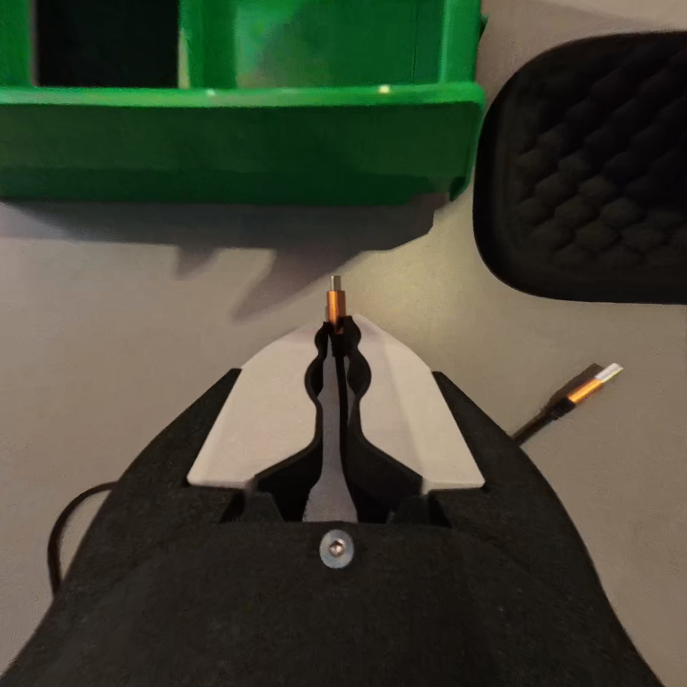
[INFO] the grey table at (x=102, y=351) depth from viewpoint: 190 millimeters
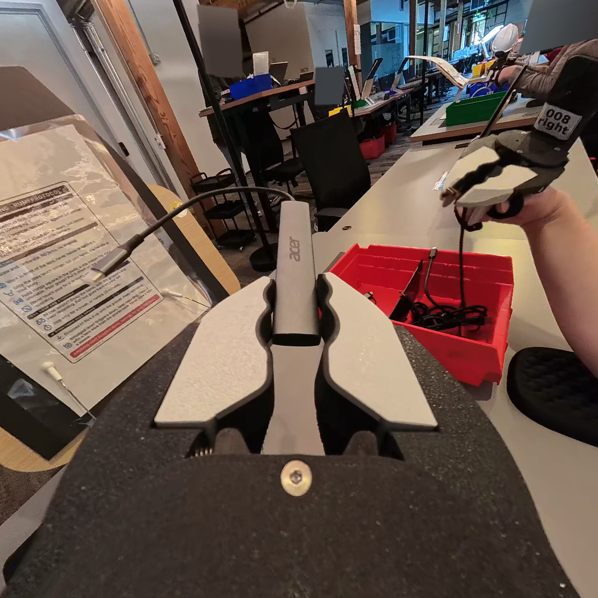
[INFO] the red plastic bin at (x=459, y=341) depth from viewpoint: 331 millimeters
